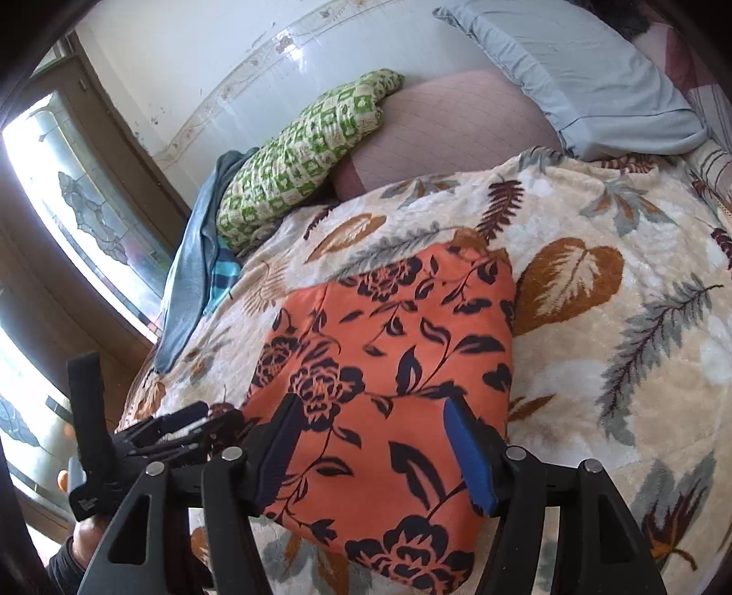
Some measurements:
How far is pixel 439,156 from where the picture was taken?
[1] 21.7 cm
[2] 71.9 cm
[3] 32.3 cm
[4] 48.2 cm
[4]
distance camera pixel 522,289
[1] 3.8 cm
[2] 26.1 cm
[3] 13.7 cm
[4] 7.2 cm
[2]
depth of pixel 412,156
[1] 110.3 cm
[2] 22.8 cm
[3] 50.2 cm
[3]
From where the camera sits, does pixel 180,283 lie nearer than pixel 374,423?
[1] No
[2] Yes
[1]
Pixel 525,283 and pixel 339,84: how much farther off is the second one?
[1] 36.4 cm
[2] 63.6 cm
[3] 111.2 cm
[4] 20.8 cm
[1]
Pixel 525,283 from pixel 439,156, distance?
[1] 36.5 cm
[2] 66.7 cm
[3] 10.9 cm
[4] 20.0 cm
[1]
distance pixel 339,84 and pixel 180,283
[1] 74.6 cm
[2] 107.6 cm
[1]
